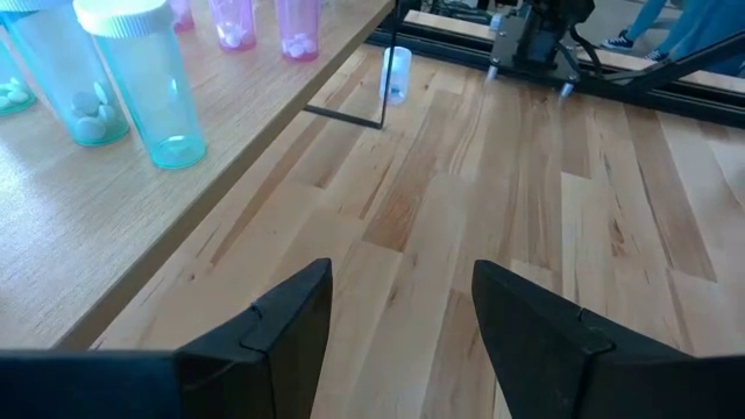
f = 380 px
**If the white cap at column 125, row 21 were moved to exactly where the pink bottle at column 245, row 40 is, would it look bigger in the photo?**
No.

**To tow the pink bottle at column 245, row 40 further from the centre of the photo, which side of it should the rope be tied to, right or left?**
Left.

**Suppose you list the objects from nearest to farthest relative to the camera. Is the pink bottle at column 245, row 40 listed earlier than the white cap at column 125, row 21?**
No.

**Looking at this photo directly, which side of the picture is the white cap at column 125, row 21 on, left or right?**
Left.

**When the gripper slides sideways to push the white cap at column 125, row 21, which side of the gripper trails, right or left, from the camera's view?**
Right.

